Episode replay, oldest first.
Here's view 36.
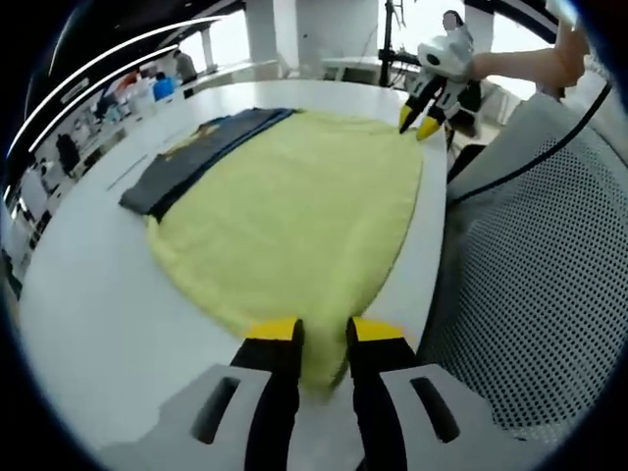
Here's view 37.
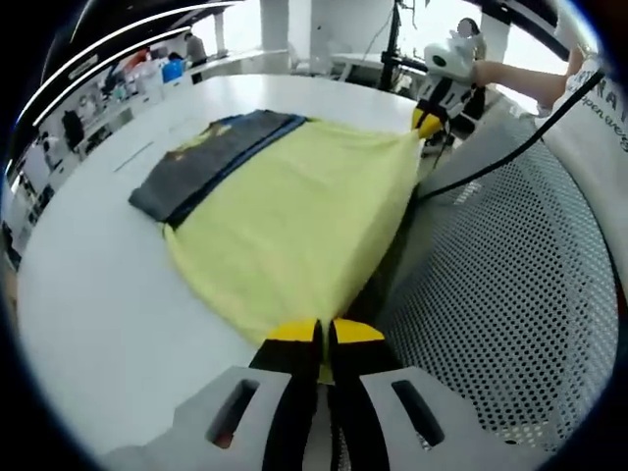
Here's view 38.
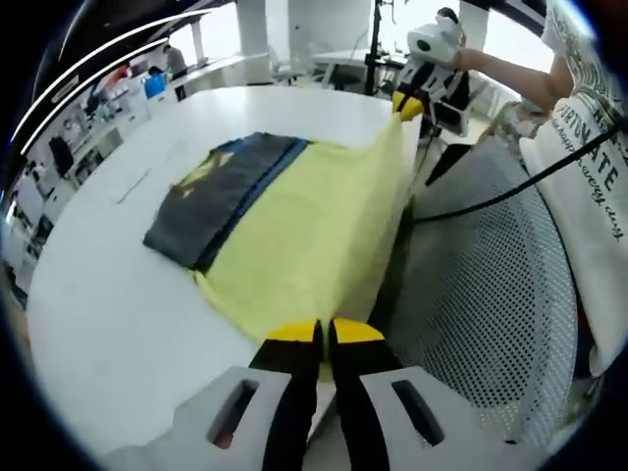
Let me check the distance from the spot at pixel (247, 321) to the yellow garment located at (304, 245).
0.111 metres
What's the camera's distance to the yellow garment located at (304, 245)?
0.250 metres
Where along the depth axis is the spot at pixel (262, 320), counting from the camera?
0.195 metres
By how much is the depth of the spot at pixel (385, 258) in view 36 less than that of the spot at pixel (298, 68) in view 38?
2.526 metres
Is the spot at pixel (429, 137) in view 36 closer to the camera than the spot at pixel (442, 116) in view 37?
No
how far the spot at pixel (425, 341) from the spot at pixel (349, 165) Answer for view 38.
0.295 metres
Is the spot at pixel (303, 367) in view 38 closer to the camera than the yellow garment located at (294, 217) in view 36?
Yes
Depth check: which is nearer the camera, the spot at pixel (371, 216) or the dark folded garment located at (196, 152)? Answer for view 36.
The spot at pixel (371, 216)
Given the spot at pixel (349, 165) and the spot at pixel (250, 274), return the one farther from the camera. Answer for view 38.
The spot at pixel (349, 165)
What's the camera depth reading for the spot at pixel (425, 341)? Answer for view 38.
0.135 metres
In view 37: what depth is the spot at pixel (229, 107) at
0.439 metres
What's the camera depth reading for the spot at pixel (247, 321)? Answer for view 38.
0.194 metres
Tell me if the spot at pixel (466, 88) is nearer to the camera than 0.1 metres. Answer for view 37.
No
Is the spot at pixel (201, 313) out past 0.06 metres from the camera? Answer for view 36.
Yes
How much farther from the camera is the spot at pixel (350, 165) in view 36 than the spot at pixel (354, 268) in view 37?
0.089 metres
